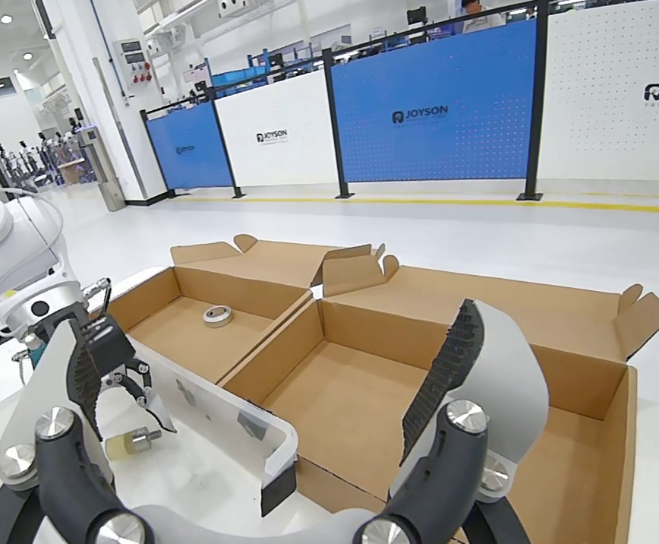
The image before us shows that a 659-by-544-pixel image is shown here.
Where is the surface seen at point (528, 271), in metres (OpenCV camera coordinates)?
(0.942, -0.004, 1.871)

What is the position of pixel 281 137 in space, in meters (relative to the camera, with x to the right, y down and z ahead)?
(-0.457, -1.222, 3.342)

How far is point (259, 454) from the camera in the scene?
31.3 centimetres

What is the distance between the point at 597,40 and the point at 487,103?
0.648 meters

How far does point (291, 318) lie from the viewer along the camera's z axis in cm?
45.7

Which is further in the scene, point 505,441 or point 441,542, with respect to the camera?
point 505,441

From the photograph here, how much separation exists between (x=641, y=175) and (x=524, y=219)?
760mm

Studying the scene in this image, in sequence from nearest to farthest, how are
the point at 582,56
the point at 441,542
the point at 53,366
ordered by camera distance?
1. the point at 441,542
2. the point at 53,366
3. the point at 582,56

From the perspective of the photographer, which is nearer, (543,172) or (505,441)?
(505,441)

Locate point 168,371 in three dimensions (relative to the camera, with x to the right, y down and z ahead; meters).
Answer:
(-0.167, 0.101, 0.356)

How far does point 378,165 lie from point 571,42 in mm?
1404

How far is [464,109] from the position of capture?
103.13 inches

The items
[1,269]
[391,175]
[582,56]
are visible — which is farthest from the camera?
[391,175]

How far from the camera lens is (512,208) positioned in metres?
2.535

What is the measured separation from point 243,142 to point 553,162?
8.383ft

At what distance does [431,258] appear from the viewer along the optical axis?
213.2 centimetres

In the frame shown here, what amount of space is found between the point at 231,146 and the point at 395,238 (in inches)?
83.70

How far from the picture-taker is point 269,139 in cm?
340.2

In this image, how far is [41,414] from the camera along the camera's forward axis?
7.1 centimetres

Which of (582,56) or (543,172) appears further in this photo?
(543,172)

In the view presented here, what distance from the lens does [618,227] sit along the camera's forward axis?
2.115m

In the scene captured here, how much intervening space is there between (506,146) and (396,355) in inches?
103.24

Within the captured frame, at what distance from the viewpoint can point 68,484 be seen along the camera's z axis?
0.194 feet
